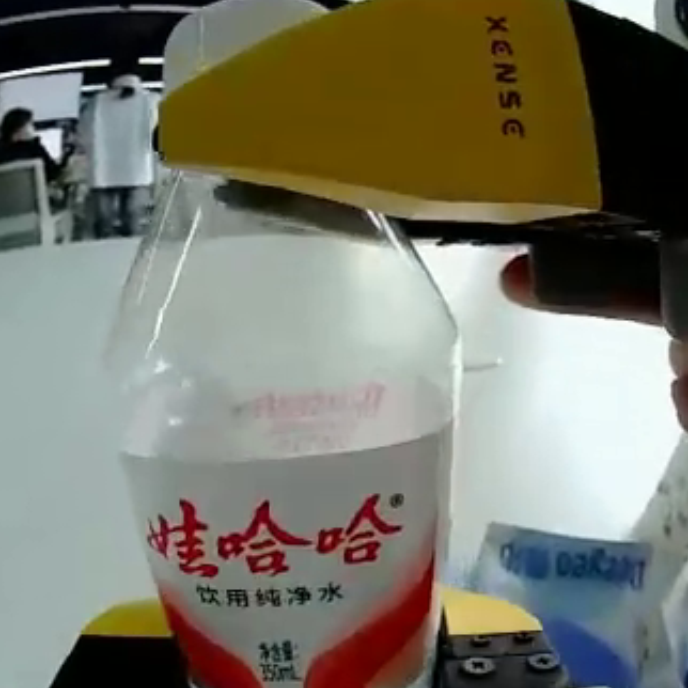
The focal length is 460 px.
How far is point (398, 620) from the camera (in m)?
0.070
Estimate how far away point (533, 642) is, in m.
0.075
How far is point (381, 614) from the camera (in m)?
0.068
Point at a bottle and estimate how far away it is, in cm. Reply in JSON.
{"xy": [283, 360], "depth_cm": 5.8}
